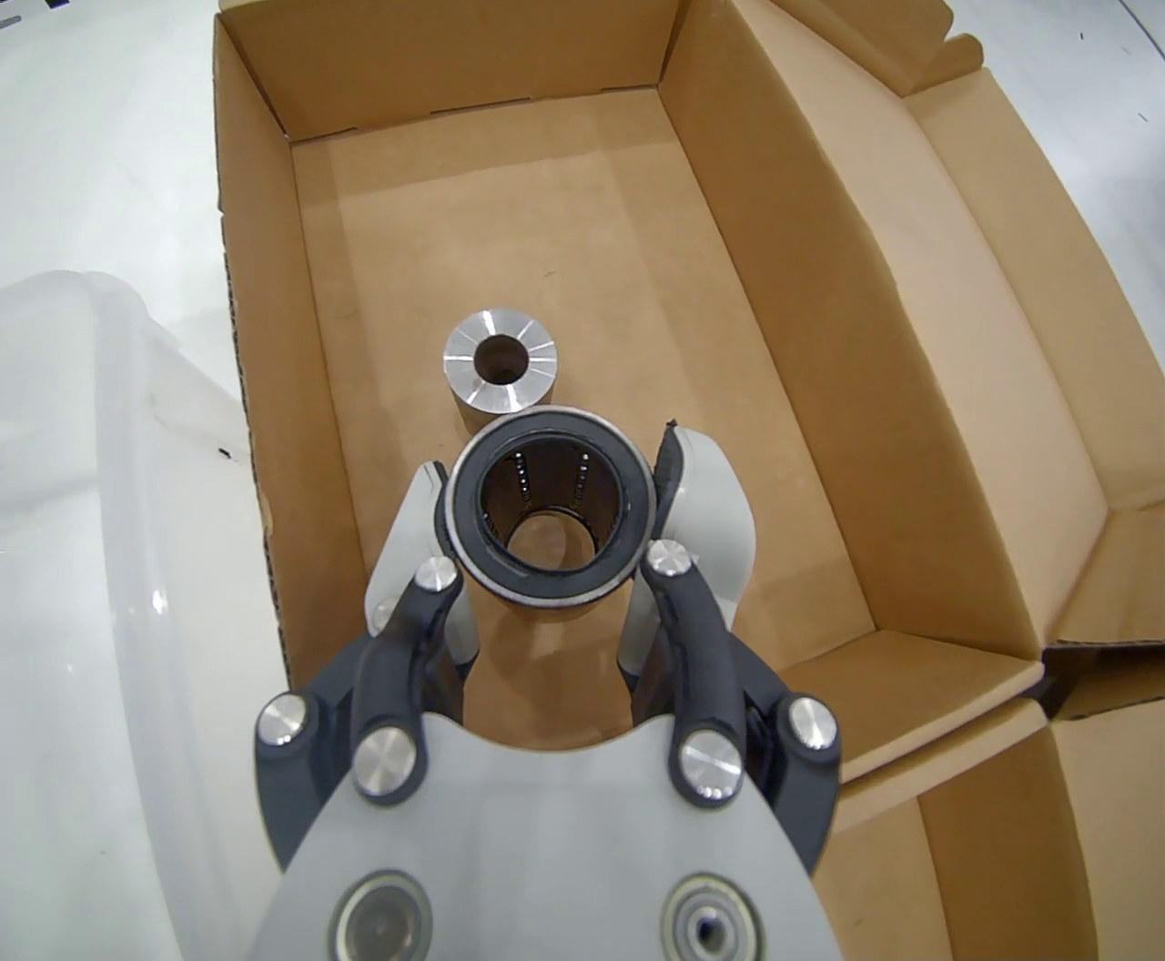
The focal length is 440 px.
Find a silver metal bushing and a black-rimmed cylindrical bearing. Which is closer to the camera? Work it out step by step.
Silver metal bushing: pixel (501, 368), depth ≈ 15.3 cm
Black-rimmed cylindrical bearing: pixel (550, 520), depth ≈ 18.1 cm
Comparison: 15.3 < 18.1
Closer: silver metal bushing
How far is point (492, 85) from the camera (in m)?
0.213
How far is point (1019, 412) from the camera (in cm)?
16.1
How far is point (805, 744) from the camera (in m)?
0.063
